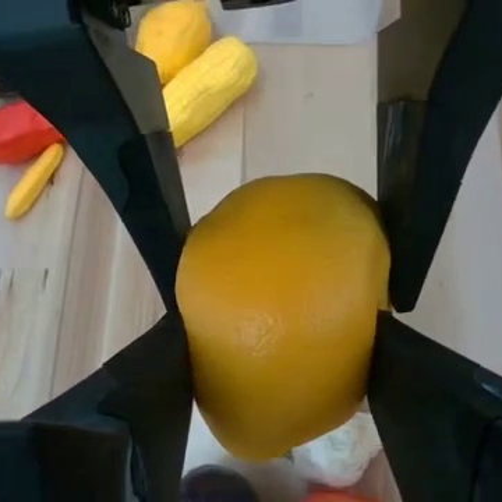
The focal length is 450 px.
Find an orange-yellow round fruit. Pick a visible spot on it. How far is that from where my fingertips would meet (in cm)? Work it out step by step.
Where the fingertips would meet: at (279, 334), depth ≈ 11.0 cm
Orange-yellow round fruit: at (286, 258), depth ≈ 9.1 cm
Forward = object depth - fingertip depth = 9.1 - 11.0 = -1.9 cm
Right of the fingertips ≈ 0.0 cm
Down from the fingertips ≈ -1.8 cm
Distance = √(forward² + right² + down²) = √((-1.9)² + 0.0² + (-1.8)²) = 2.6 cm
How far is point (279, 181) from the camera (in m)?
0.108
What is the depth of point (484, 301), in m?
0.261
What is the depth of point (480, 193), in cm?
28.1
